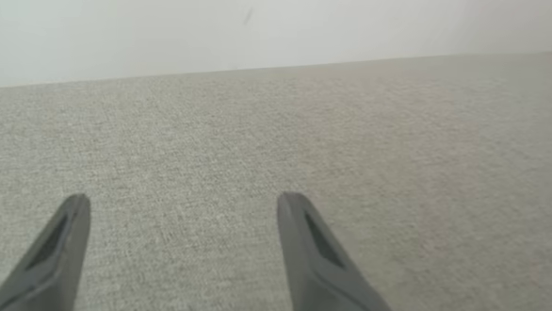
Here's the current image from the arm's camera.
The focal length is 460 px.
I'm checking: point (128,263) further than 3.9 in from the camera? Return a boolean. true
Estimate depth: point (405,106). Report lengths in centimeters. 28.6 cm
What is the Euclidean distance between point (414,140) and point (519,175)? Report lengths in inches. 1.8 in
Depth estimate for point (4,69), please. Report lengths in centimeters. 40.7 cm
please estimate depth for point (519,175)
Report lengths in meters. 0.221 m
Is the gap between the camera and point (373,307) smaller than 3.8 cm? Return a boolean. false
